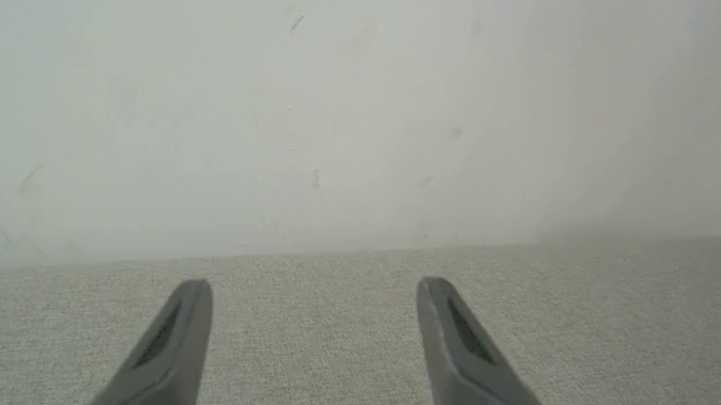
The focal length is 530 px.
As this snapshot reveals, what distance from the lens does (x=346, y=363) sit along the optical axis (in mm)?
259

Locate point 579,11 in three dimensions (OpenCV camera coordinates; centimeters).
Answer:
(18.1, -15.9, 45.0)

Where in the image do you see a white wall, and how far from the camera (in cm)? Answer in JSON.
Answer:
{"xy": [294, 59], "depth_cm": 40.7}

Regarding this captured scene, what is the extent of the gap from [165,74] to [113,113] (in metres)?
0.051

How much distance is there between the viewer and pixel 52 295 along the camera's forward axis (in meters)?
0.288

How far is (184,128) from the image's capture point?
41.4cm

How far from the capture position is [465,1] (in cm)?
41.9

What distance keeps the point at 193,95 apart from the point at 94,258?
17.5 cm

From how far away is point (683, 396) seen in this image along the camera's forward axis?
26.7cm

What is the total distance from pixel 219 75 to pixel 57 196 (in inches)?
6.57

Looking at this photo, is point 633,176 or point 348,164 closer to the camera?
point 348,164

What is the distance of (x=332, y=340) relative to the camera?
0.907 feet

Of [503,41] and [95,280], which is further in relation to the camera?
[503,41]

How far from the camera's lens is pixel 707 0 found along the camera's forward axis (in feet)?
1.572

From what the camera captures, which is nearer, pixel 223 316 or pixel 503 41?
pixel 223 316

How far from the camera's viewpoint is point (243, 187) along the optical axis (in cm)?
45.6

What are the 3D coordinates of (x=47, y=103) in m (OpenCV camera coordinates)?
(-0.229, -0.073, 0.376)

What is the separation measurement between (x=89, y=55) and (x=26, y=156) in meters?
0.098
